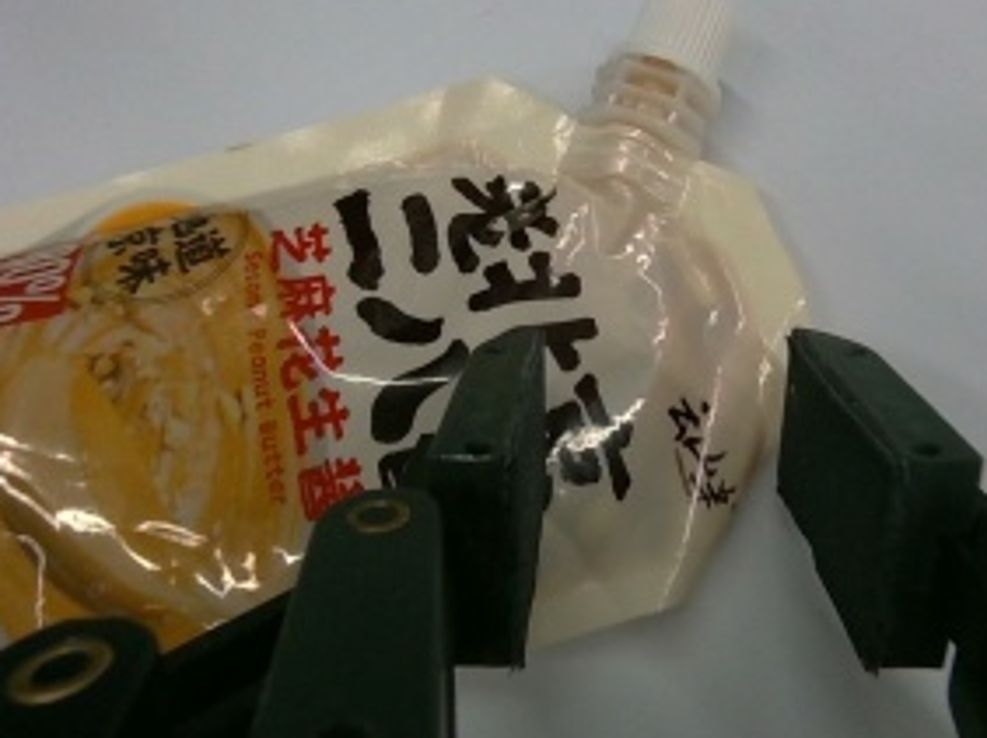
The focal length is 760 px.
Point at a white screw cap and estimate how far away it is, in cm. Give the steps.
Pixel: (680, 33)
Endpoints: (644, 9), (726, 47)
Apparent size = sqrt((726 - 644)**2 + (47 - 9)**2) = 90 px
Actual size ~ 1.6 cm
Distance = focal length * actual size / apparent size = 760 * 1.6 / 90 = 13.5 cm
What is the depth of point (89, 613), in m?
0.098
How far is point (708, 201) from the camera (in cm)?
12.3
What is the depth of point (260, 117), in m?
0.146
